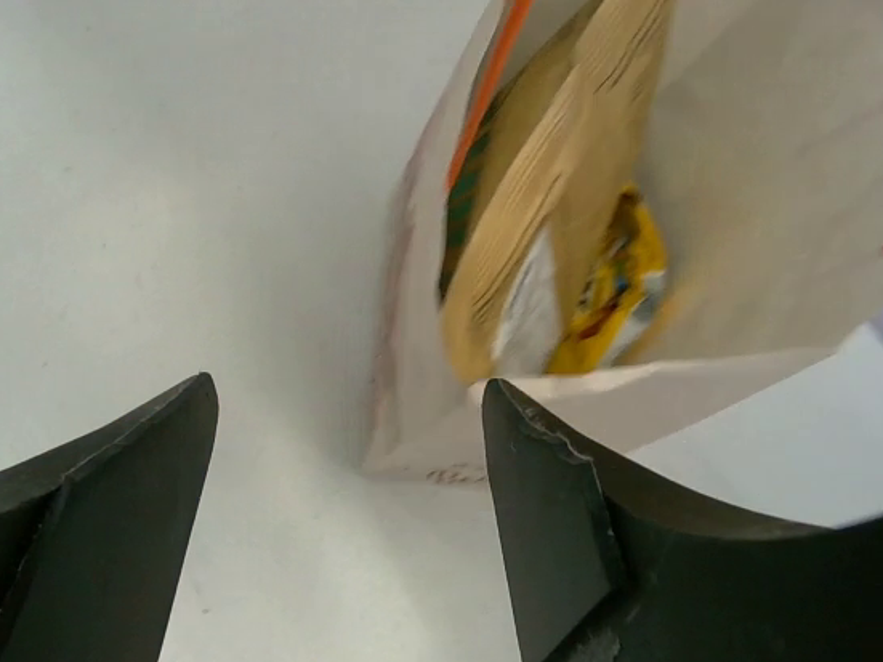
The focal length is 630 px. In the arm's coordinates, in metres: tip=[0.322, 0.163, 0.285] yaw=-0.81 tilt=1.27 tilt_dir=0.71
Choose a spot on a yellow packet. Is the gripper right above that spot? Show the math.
Yellow packet: pixel (612, 286)
Where the gripper would land: (298, 502)
Offset right in the image ≈ 0.151 m
Offset up in the image ≈ 0.098 m
Image right, in the arm's axes = (cos(yaw), sin(yaw)) = (cos(-0.81), sin(-0.81)) = (0.689, -0.724)
Image up, in the arm's axes = (-sin(yaw), cos(yaw)) = (0.724, 0.689)
Move = offset right · image right + offset up · image up = 0.151 · (0.689, -0.724) + 0.098 · (0.724, 0.689) = (0.175, -0.042) m
Goal = tip + move = (0.322, 0.163) + (0.175, -0.042) = (0.497, 0.121) m
Length of the move = √(0.175² + (-0.042)²) = 0.180 m
Lined up (within 0.02 m)? 0.180 ≥ 0.02, so no
